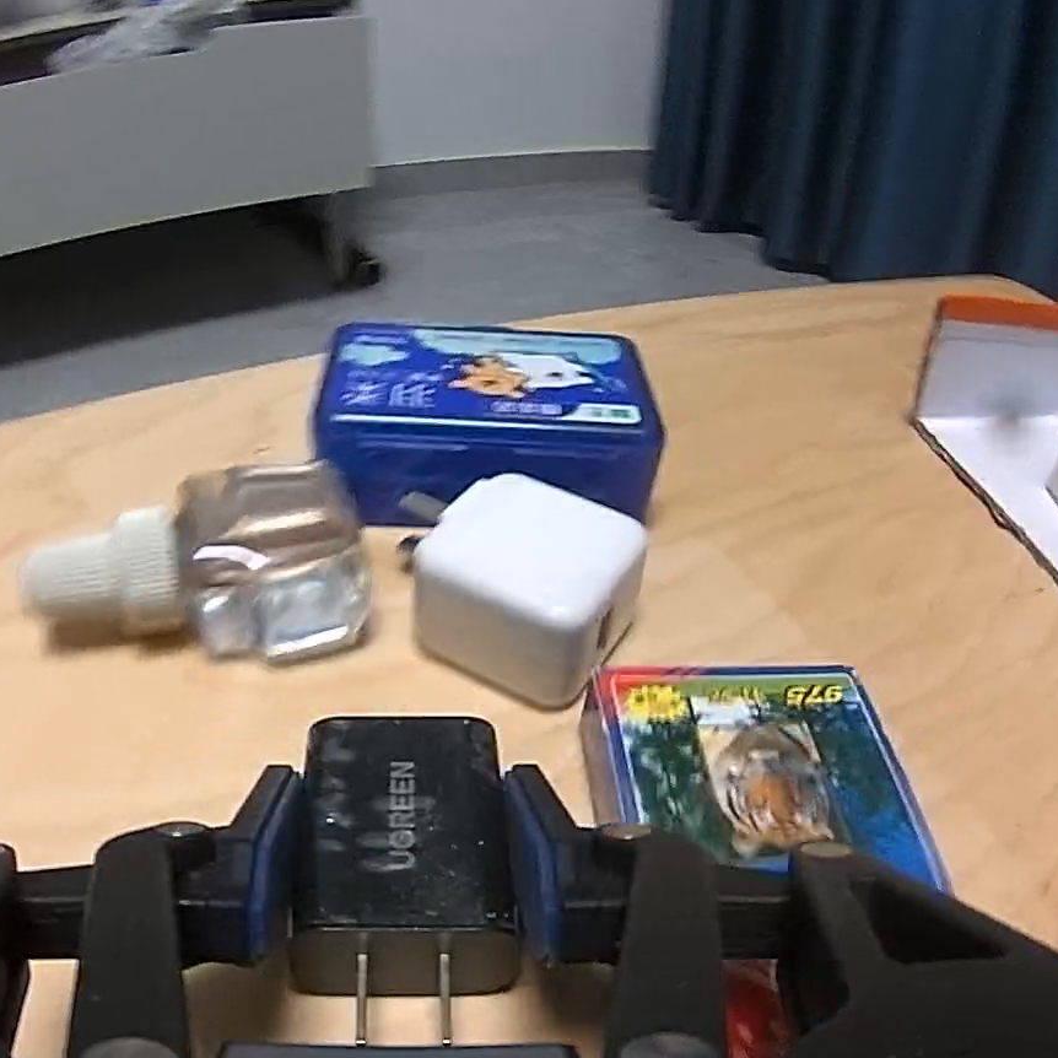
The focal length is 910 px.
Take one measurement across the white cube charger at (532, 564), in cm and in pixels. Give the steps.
True size: about 4.6 cm
Endpoints: (479, 682), (566, 492)
Size in pixels = sqrt((566 - 479)^2 + (682 - 492)^2) = 209 px
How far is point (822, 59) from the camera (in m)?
1.20
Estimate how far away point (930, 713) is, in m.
0.19
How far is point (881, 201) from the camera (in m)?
1.20
